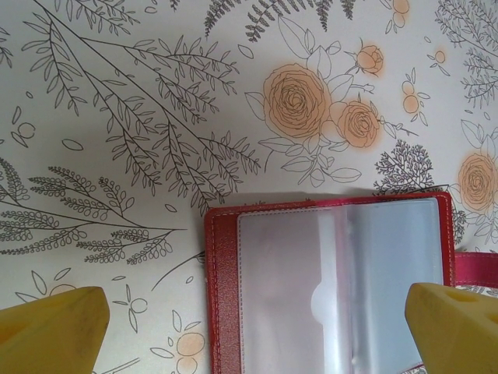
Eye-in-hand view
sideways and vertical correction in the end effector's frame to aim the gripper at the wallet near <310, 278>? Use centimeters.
2.9 centimeters right, 4.2 centimeters down
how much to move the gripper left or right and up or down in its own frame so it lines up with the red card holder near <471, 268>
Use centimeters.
13.9 centimeters right, 5.9 centimeters down
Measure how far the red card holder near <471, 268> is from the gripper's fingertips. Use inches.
6.8 inches
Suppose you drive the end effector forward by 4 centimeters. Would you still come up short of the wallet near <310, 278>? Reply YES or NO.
YES
